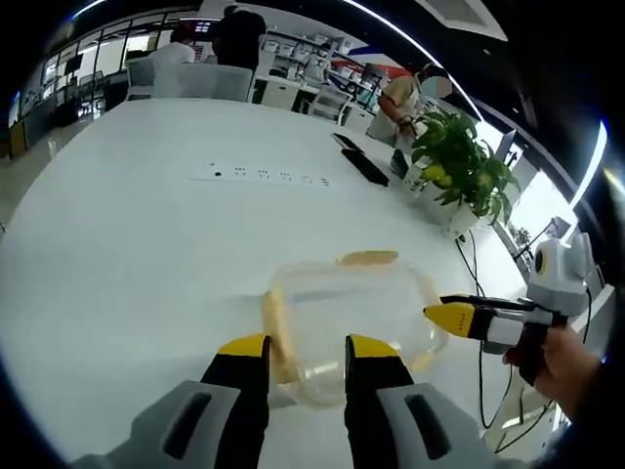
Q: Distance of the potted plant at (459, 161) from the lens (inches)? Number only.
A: 15.1
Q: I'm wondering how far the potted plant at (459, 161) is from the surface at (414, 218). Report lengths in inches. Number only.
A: 7.8
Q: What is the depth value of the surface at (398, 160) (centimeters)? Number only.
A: 62.0
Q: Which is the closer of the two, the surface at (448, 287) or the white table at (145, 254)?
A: white table at (145, 254)
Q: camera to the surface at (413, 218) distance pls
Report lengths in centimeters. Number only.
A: 47.4
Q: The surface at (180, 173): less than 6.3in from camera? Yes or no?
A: No
